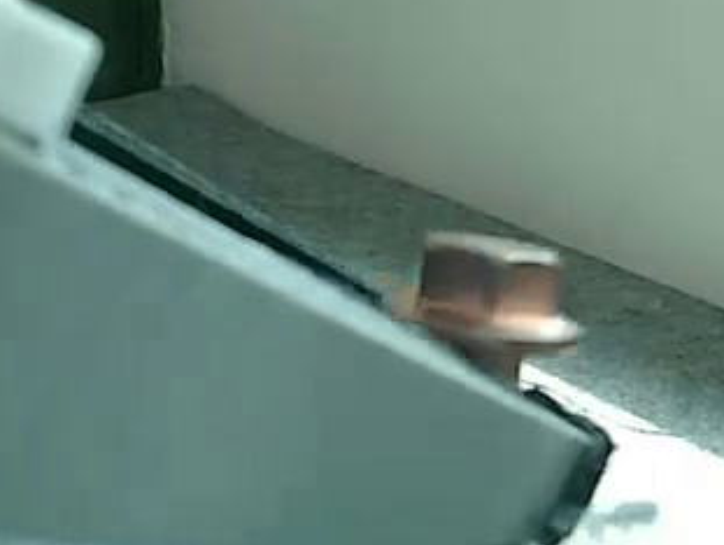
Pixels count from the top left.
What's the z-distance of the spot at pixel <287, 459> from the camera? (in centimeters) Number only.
7.3
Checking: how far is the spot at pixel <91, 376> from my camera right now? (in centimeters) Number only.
6.4
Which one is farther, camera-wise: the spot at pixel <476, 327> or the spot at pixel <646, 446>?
spot at pixel <646, 446>
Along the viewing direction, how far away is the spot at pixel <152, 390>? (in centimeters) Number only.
6.6
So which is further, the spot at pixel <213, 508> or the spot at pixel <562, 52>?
spot at pixel <562, 52>
